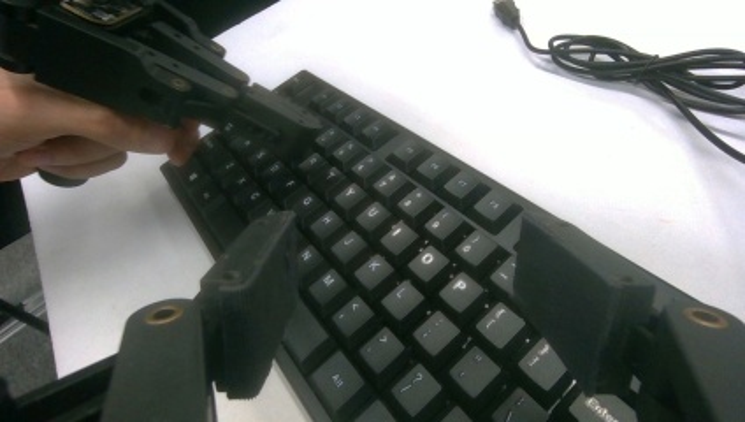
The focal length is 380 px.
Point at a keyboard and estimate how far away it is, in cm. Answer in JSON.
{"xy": [412, 345], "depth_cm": 14.6}
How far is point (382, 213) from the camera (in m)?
0.184
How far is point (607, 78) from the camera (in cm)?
23.5
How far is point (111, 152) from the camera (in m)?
0.197
